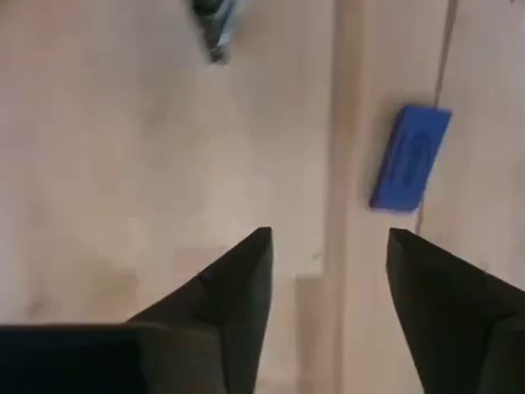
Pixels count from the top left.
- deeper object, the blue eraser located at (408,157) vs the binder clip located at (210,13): the blue eraser
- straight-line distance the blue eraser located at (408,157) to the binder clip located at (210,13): 9.5 cm
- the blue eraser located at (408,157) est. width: 2.1 cm
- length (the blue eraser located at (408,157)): 4.8 cm
